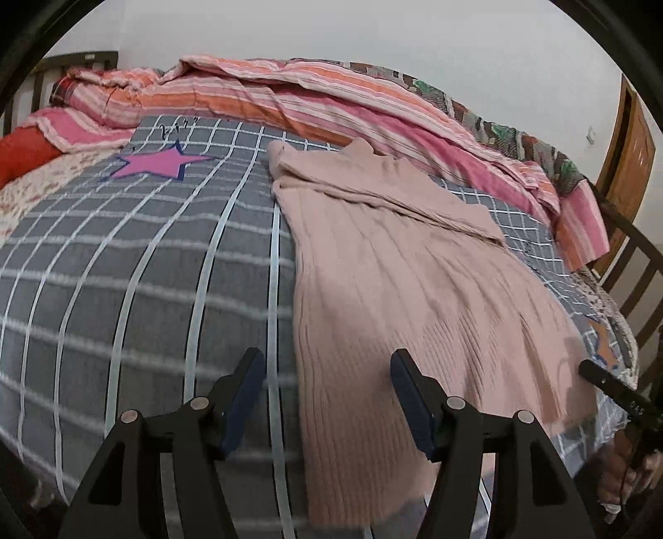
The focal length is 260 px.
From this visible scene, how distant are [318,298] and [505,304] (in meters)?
0.160

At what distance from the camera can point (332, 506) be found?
79 millimetres

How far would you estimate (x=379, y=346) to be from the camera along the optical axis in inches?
5.04

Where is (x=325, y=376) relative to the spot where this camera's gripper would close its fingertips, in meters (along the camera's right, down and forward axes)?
(-0.001, 0.006, -0.017)

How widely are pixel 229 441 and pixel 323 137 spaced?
0.508 meters

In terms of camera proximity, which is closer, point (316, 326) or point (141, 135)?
point (316, 326)

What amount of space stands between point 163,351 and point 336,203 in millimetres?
213

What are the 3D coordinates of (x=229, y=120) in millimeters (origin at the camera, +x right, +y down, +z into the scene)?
(-182, -311, 373)

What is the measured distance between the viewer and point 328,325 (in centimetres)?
13.1

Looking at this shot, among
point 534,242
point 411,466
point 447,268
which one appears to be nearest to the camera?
point 411,466

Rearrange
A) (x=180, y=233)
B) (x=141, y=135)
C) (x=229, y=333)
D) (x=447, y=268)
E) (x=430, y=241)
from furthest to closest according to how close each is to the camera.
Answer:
(x=141, y=135) > (x=430, y=241) > (x=447, y=268) > (x=180, y=233) > (x=229, y=333)

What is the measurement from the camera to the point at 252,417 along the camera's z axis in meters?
0.105

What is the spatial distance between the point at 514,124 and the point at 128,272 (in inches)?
39.45

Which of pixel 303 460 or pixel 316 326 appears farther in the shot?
pixel 316 326

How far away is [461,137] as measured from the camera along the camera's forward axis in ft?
1.465

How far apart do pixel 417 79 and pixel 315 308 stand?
74.0cm

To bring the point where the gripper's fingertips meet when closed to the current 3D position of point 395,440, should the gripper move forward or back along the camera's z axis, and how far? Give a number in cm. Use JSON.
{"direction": "back", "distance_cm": 3.2}

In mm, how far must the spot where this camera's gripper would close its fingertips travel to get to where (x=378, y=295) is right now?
50

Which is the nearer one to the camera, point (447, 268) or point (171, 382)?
point (171, 382)

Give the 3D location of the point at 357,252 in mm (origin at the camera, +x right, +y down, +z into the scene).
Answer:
(21, -26, 184)

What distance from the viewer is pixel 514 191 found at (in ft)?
1.591

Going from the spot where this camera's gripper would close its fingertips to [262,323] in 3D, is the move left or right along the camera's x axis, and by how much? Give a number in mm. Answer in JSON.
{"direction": "left", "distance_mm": 35}

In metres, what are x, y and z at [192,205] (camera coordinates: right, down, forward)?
(-0.117, -0.072, 0.190)

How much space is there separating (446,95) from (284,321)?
786mm

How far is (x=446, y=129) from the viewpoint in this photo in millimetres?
434

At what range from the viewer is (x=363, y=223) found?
23.1cm

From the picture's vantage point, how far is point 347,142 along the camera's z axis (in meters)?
0.448
